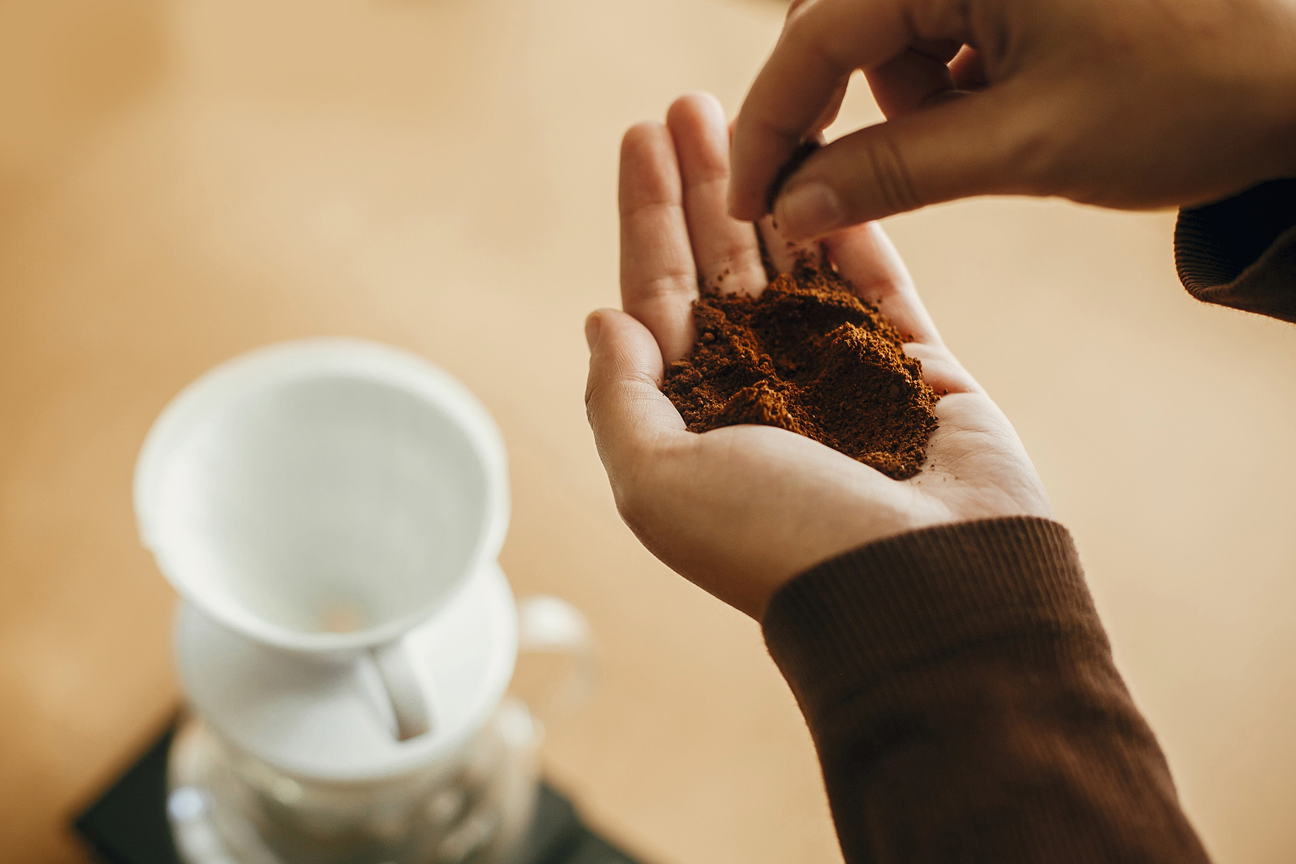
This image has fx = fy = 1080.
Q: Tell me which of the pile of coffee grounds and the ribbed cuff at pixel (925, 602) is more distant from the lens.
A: Comparing how far the pile of coffee grounds and the ribbed cuff at pixel (925, 602) are from the camera, the farther is the pile of coffee grounds.
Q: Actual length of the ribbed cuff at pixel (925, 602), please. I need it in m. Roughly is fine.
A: The span of the ribbed cuff at pixel (925, 602) along its longest direction is 0.07 meters.
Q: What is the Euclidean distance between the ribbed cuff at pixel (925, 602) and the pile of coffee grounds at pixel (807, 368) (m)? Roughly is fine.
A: A string stretched from the ribbed cuff at pixel (925, 602) to the pile of coffee grounds at pixel (807, 368) would measure 0.09 meters.
